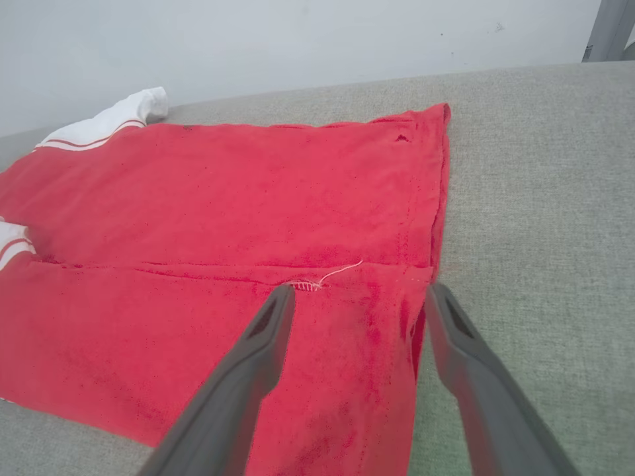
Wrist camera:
depth reading for the spot at pixel (216, 384) ... 0.073 meters.
depth to the spot at pixel (190, 184) ... 0.273 meters.
true distance the spot at pixel (216, 384) to the spot at pixel (190, 184) ... 0.228 meters.
the spot at pixel (149, 22) depth from viewpoint ... 0.479 meters.
distance camera to the spot at pixel (159, 252) ... 0.231 meters.
distance camera to the spot at pixel (391, 320) ... 0.152 meters.
the spot at pixel (16, 239) depth (from camera) ... 0.267 meters.
the spot at pixel (487, 168) camera distance ... 0.202 meters.
